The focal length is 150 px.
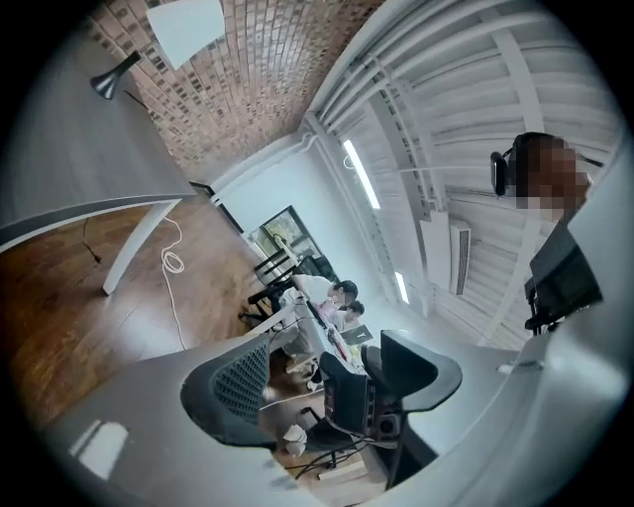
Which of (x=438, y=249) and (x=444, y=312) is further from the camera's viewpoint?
(x=444, y=312)

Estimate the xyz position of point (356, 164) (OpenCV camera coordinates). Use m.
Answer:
(0.524, -1.392, 2.061)

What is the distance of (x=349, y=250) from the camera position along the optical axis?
4.040 metres

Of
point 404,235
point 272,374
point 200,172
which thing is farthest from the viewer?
point 404,235

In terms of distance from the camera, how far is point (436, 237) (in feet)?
6.202

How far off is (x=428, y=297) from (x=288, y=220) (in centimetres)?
383.5

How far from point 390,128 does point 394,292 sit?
4.216 metres

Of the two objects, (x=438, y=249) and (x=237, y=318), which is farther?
(x=438, y=249)

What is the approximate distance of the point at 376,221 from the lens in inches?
139.97

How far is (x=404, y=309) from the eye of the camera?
13.094ft

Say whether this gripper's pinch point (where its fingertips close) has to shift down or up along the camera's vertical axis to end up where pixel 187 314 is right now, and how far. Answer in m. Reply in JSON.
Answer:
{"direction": "down", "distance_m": 0.379}

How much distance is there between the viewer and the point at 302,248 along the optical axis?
3.787m

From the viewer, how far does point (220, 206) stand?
2.732 metres

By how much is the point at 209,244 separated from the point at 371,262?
4.059 meters

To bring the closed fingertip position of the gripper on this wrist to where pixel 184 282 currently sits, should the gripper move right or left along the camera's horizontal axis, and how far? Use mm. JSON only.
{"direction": "left", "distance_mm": 1149}

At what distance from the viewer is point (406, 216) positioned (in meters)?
2.268

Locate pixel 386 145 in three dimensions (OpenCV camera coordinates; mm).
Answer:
(879, -1502, 1667)

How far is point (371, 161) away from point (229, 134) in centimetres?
236.1

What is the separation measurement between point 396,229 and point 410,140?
1978mm

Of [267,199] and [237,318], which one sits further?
[267,199]

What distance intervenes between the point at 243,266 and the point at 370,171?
293.5 cm

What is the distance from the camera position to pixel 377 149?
6.976ft

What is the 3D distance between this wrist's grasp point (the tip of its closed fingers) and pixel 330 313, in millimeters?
1087

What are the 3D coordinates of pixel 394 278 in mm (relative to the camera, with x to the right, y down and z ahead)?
(2192, 700, 4228)

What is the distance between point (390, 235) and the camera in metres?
3.395

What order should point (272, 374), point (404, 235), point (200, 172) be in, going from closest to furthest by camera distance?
point (272, 374) → point (200, 172) → point (404, 235)

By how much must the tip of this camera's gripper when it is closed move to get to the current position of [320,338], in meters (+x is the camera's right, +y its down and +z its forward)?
(-0.016, 0.410, 0.667)
